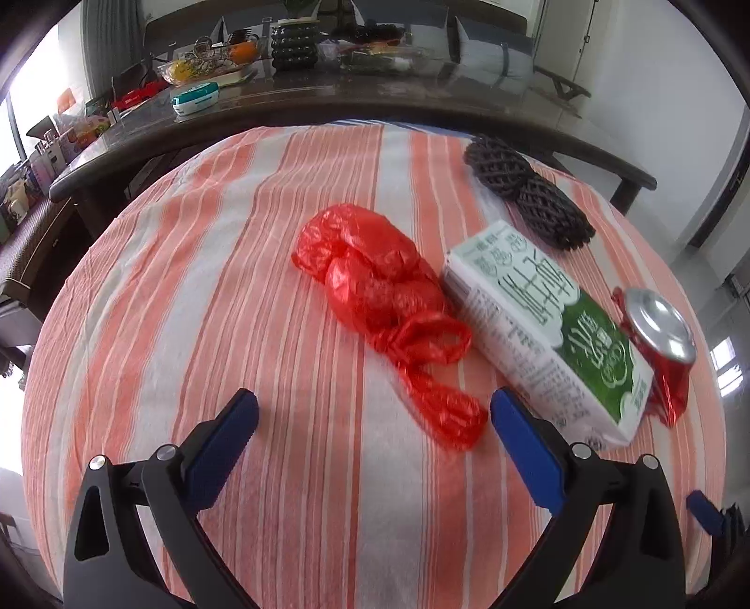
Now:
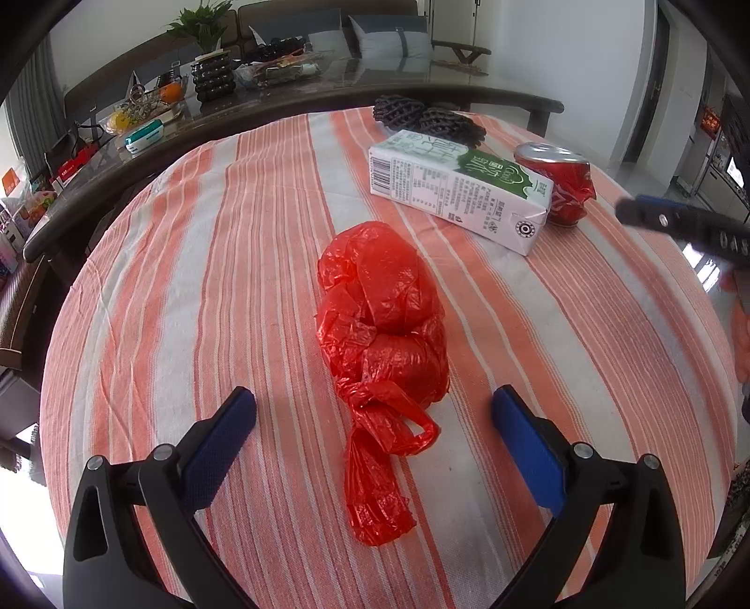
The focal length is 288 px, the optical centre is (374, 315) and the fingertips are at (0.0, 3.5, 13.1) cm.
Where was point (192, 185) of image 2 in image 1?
[212, 197]
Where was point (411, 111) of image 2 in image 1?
[514, 172]
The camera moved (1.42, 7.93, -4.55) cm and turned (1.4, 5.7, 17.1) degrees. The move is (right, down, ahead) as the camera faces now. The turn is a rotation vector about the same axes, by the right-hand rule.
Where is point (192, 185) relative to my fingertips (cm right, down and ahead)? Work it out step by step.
In image 1: (212, 197)
Lens distortion: too large to triangulate
Depth ≈ 21.3 cm
Right of the camera ≈ -17.4 cm
Down from the camera ≈ -12.4 cm
From the fingertips = (right, down, depth) - fingertips = (-17.4, -12.4, 21.3) - (0.0, 3.5, 13.1) = (-17.4, -15.9, 8.2) cm
Between the fingers? no
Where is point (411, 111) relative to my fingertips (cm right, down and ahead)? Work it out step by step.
In image 1: (514, 172)
Lens distortion: too large to triangulate
Depth ≈ 23.9 cm
Right of the camera ≈ 3.8 cm
Down from the camera ≈ -20.8 cm
From the fingertips = (right, down, depth) - fingertips = (3.8, -20.8, 23.9) - (0.0, 3.5, 13.1) = (3.8, -24.3, 10.8) cm
Between the fingers? no
